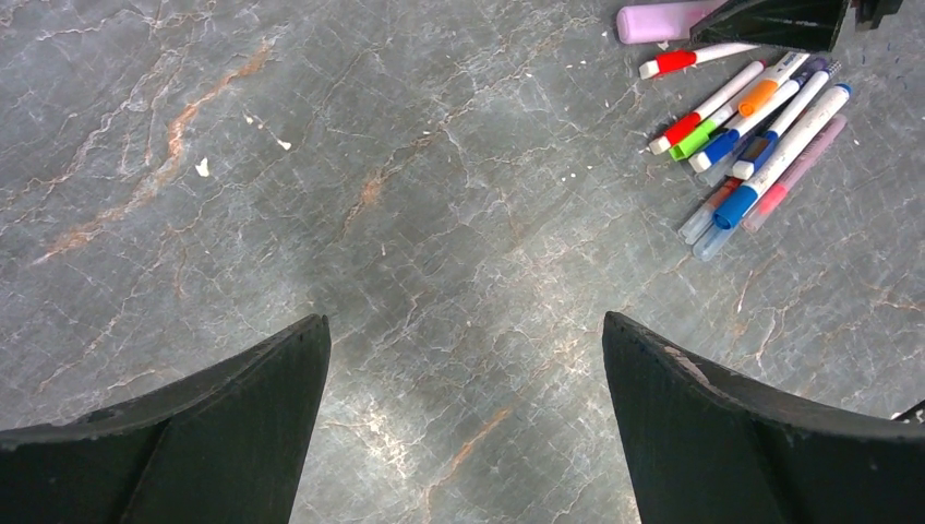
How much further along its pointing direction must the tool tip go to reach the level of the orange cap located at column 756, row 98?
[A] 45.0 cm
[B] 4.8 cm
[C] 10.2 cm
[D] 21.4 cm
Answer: D
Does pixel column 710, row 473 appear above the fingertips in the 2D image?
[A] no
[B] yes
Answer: A
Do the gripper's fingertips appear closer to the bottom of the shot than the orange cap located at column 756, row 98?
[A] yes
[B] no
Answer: A
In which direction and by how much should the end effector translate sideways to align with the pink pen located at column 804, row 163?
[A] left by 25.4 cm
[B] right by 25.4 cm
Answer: B
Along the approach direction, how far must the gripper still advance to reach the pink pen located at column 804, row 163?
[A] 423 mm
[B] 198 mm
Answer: B
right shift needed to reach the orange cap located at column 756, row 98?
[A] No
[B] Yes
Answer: B
